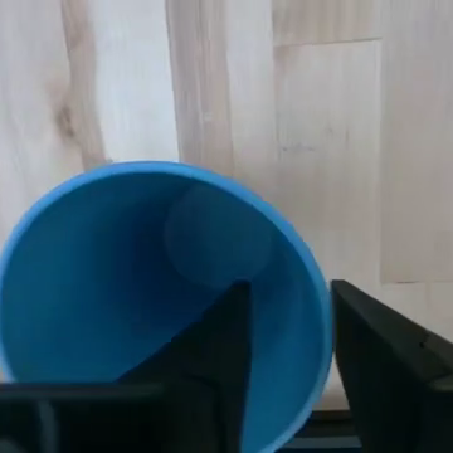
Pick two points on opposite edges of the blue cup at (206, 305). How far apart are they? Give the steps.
Real span ≈ 7.4 cm
Opposite edges: (6, 244), (331, 343)
Span in the image = √((331 - 6)² + (343 - 244)²) = 340 px
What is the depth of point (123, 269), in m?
0.15
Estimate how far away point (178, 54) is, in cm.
17.5
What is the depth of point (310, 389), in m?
0.09
